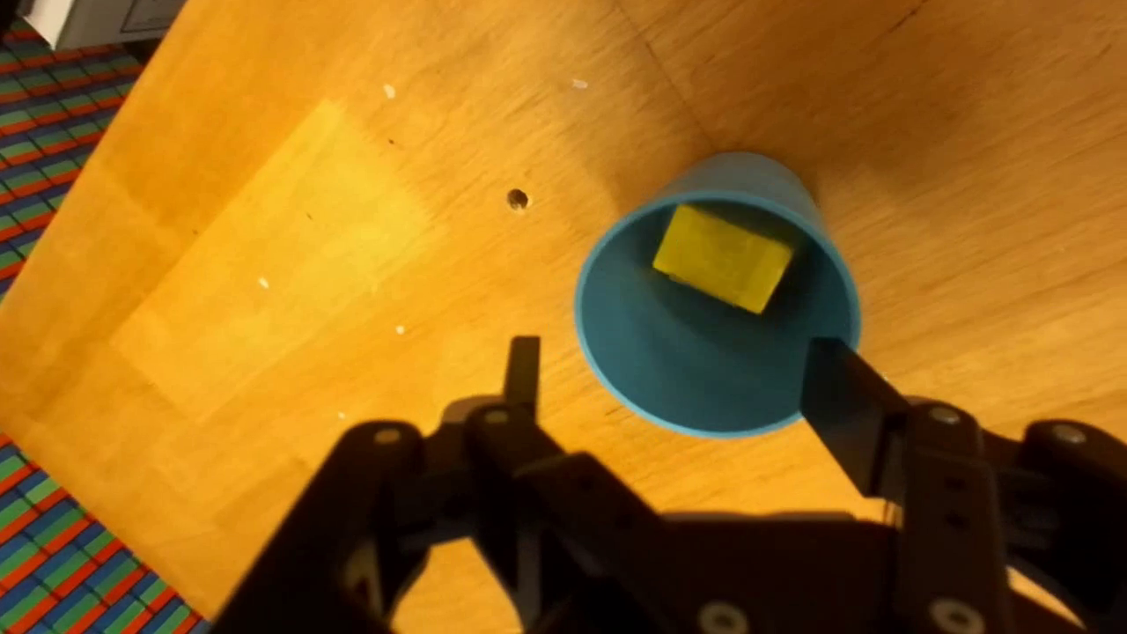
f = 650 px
Can I get the width of the yellow block?
[1] 1.7 inches
[2] 0.9 inches
-> 2
Whats the length of the yellow block
[1] 1.4 inches
[2] 0.8 inches
[3] 0.3 inches
[4] 0.5 inches
-> 1
what depth is the blue cup at
[1] 11.9 inches
[2] 7.9 inches
-> 2
